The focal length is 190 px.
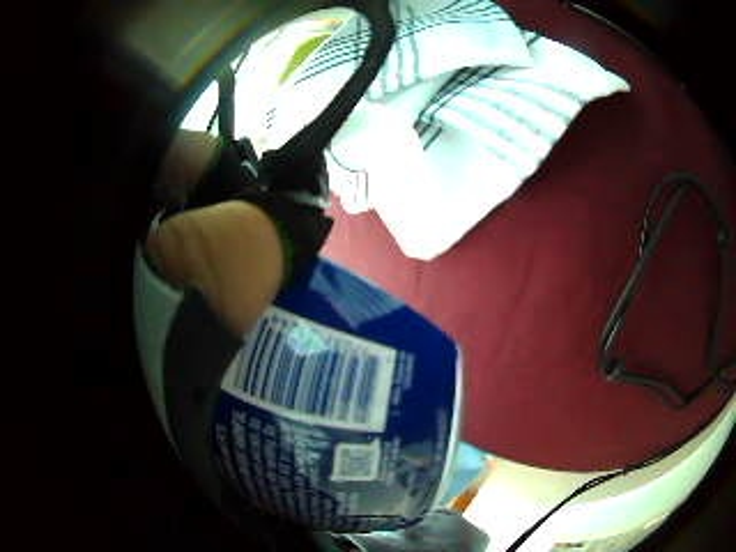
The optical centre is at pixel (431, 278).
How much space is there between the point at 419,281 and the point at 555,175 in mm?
134

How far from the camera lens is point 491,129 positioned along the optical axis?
72mm

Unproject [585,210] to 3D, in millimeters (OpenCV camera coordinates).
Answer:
(77, -34, 69)

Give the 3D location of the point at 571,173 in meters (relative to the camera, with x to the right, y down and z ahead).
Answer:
(0.070, -0.052, 0.067)

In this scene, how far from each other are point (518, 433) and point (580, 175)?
0.829 ft

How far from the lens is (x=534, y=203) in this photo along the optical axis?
3.41 inches

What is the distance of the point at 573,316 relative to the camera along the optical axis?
0.09m

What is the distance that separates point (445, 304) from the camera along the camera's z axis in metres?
0.16

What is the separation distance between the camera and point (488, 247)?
0.377 ft

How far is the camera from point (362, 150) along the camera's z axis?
11.1 centimetres

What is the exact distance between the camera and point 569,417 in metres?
0.11

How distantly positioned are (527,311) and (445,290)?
0.223 ft

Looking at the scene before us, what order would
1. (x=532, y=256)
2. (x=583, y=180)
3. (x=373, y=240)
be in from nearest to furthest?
(x=583, y=180), (x=532, y=256), (x=373, y=240)

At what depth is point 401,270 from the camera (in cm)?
18.3

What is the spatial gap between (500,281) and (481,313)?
3.2 cm

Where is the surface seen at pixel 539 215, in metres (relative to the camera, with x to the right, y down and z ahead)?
(0.058, -0.034, 0.087)

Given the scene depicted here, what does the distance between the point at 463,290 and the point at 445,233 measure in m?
0.04

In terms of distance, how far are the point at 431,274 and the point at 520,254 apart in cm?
7.7

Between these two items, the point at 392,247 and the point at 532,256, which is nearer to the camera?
the point at 532,256

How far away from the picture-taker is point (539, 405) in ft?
0.41

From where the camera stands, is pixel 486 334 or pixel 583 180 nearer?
pixel 583 180

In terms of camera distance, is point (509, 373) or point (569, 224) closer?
point (569, 224)

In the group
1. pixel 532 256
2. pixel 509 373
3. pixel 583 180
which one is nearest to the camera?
pixel 583 180
